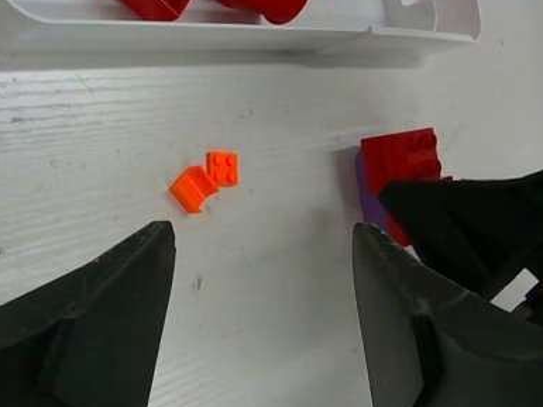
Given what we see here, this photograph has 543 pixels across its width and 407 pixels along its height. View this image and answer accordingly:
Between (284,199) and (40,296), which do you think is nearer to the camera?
(40,296)

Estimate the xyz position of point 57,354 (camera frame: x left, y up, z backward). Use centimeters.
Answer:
(2.9, -2.0, -7.6)

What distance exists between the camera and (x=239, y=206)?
274mm

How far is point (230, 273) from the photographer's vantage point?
0.269 metres

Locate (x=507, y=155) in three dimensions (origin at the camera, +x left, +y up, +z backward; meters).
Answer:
(-0.213, 0.043, -0.488)

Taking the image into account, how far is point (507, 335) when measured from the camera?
0.237 feet

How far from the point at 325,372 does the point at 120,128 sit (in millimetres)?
174

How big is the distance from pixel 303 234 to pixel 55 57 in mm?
154

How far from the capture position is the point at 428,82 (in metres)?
0.402

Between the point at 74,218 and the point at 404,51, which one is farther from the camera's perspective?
the point at 404,51

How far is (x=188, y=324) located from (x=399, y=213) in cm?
11.6

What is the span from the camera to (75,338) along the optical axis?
82mm

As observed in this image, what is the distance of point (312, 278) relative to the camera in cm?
30.7

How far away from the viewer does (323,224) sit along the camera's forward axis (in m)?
0.316

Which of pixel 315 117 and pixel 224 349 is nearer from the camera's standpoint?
pixel 224 349

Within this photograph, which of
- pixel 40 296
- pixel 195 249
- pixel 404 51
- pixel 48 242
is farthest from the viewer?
pixel 404 51

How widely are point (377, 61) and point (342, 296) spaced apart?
156 mm

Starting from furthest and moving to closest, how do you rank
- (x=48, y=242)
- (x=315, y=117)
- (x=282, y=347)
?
(x=315, y=117)
(x=282, y=347)
(x=48, y=242)

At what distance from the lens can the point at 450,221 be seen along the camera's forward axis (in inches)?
10.07

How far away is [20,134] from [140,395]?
0.128 m

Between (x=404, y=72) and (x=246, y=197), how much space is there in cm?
17.3

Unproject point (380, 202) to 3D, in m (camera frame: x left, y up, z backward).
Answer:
(-0.063, 0.001, -0.317)

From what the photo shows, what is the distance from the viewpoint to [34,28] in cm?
18.1
